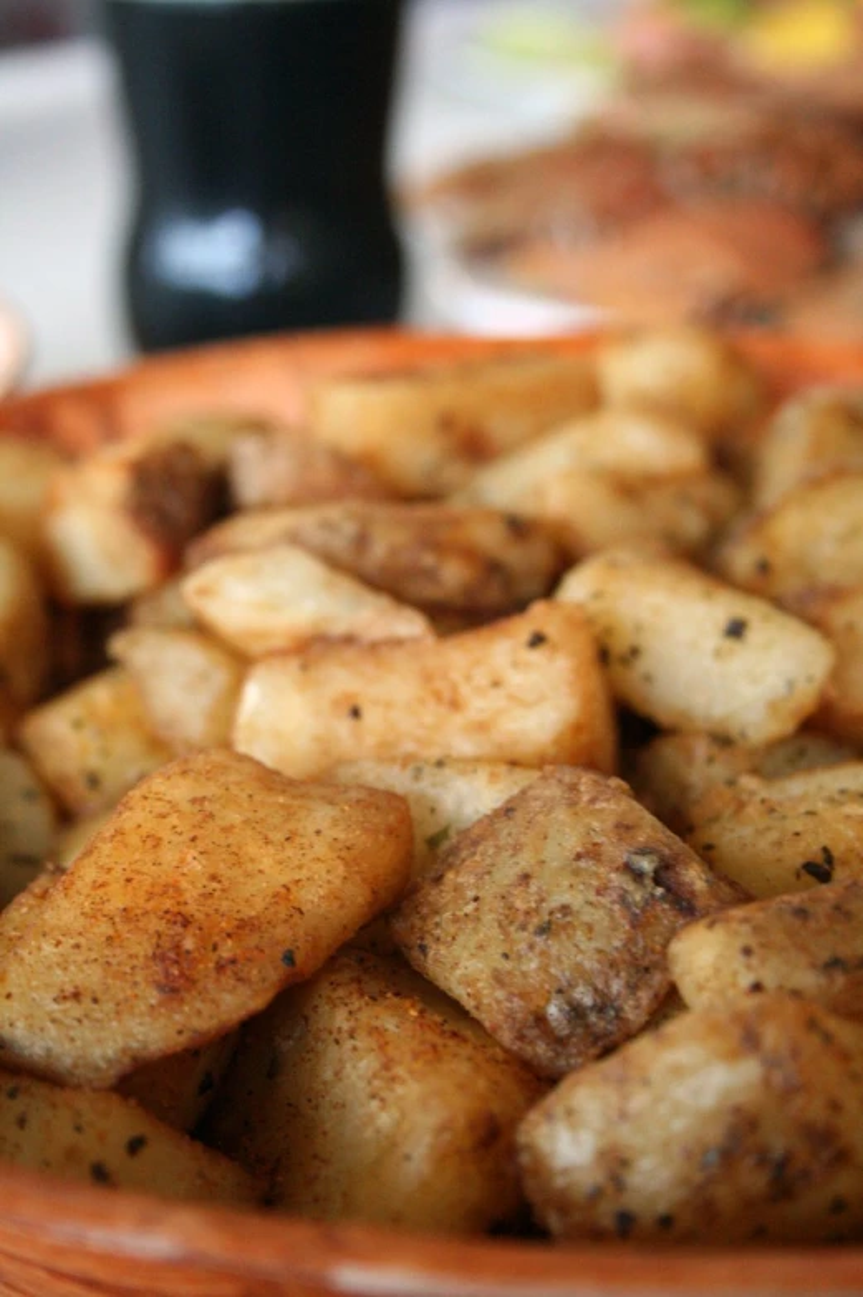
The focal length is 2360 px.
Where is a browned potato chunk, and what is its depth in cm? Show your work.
Location: (436, 699)
Opposite edges: (237, 716), (605, 686)
Size in the image = √((605 - 237)² + (716 - 686)²) = 369 px
True size ≈ 4.2 cm
Distance from the camera = focal length × true size / size in the image = 2360 × 4.2 / 369 = 26.9 cm
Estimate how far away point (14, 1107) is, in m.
0.22
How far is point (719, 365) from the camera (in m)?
0.35
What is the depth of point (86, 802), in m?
0.29
